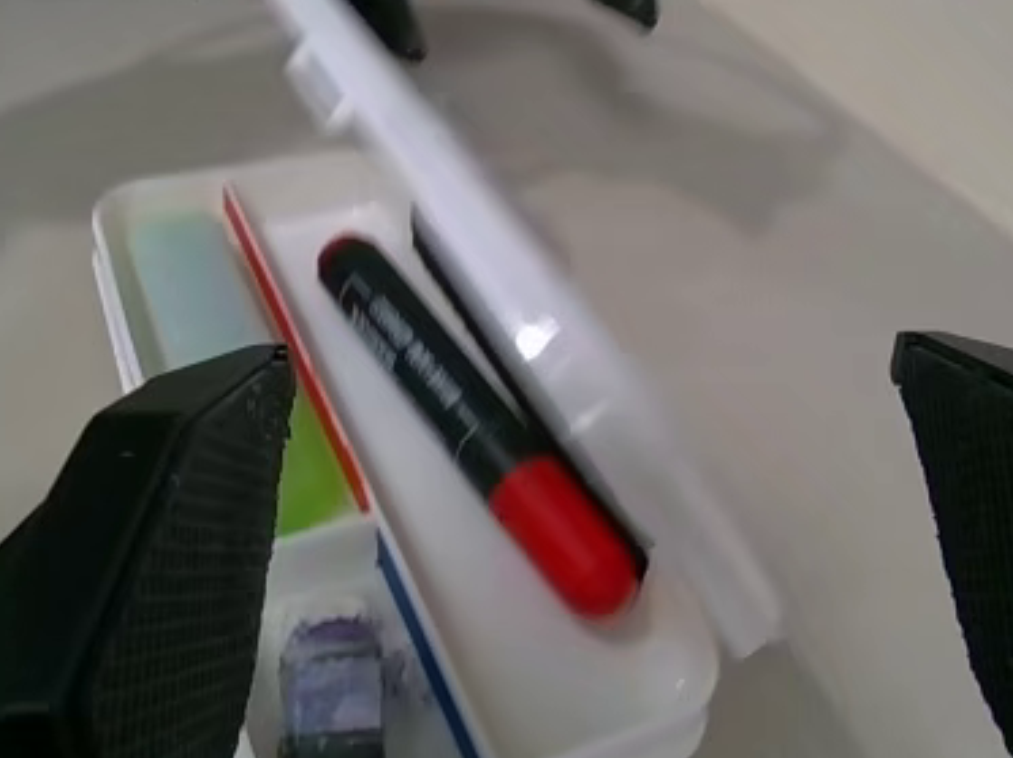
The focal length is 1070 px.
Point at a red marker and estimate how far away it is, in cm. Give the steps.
Location: (541, 506)
Endpoints: (448, 448), (506, 402)
Span in the image = √((506 − 448)² + (448 − 402)²) = 74 px
Physical span ≈ 1.5 cm
Distance = focal length × physical span ÷ span in the image = 1070 × 1.5 ÷ 74 = 21.7 cm
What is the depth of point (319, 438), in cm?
21.6
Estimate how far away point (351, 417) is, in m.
0.238
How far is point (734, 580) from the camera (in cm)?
18.7
